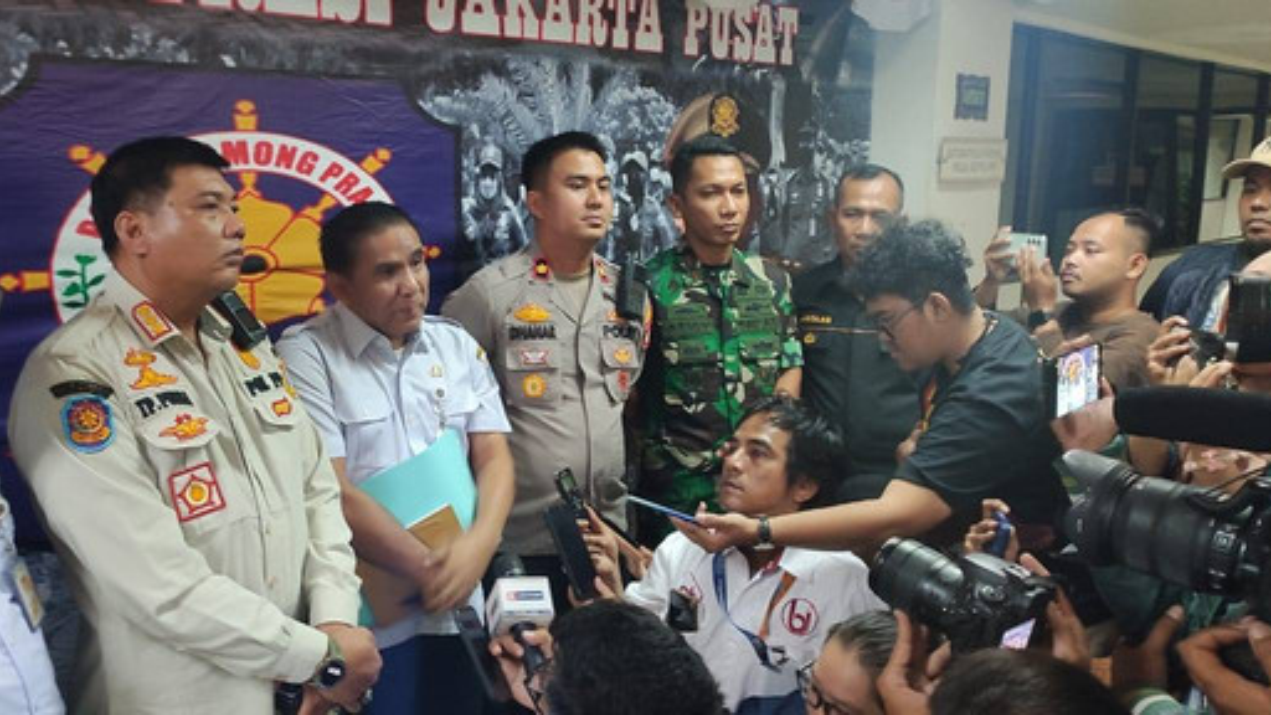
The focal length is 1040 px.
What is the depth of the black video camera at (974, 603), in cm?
151.3
